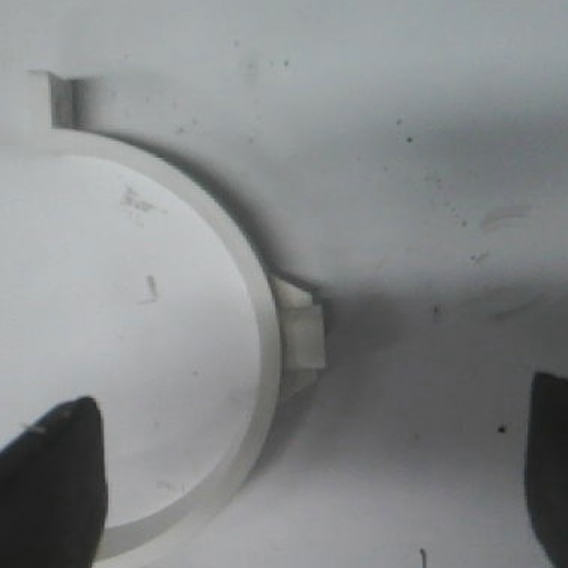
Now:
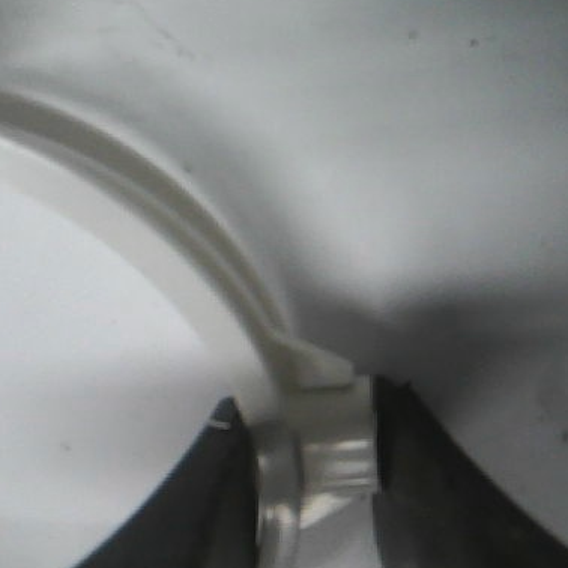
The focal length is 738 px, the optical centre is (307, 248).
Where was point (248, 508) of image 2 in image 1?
on the gripper
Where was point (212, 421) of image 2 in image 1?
on the gripper
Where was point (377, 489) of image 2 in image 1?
on the gripper
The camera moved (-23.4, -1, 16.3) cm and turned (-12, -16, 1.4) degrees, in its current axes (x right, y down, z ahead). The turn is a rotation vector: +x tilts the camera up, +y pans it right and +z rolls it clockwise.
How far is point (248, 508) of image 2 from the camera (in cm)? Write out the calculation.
Match in image 1: it moves with the camera, so can't triangulate
Estimated depth: about 9.7 cm
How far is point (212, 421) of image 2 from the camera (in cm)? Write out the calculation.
Match in image 1: it moves with the camera, so can't triangulate
Estimated depth: about 10.3 cm
